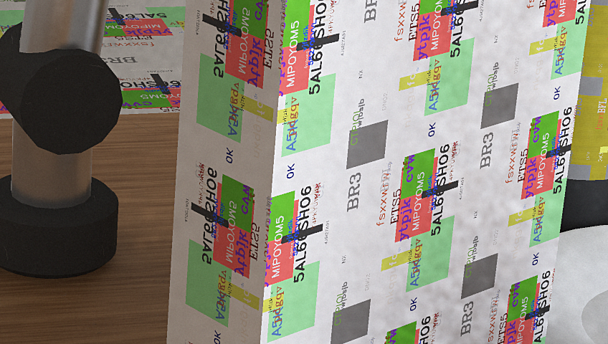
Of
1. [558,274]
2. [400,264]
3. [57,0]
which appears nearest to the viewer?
[400,264]

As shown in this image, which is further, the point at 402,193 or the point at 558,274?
the point at 558,274

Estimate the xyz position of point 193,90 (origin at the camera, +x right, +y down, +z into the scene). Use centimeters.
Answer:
(-4.6, -3.3, 86.7)

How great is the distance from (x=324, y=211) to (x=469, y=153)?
89 millimetres

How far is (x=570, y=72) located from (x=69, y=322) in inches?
11.06

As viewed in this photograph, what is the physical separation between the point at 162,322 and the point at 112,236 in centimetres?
7.2

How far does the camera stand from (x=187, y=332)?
90.6 cm

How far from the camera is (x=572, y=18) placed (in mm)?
948

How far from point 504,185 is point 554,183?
3.7 centimetres

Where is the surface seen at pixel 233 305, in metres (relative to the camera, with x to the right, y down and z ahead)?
(-0.029, 0.056, 0.879)

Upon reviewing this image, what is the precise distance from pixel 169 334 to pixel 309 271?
7.7 centimetres

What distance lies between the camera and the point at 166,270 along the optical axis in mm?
1114

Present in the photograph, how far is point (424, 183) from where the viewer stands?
0.913 m

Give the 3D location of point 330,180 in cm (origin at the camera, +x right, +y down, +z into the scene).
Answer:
(1.1, 0.3, 86.8)

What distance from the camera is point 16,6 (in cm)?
403.0

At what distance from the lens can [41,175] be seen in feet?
3.555

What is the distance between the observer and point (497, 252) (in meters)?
0.967

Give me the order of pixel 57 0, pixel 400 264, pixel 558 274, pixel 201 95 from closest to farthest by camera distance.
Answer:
pixel 201 95 < pixel 400 264 < pixel 57 0 < pixel 558 274

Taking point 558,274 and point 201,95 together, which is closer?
point 201,95

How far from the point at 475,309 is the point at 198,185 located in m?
0.164

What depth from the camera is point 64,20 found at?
1.054 meters

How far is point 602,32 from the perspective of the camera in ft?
3.726
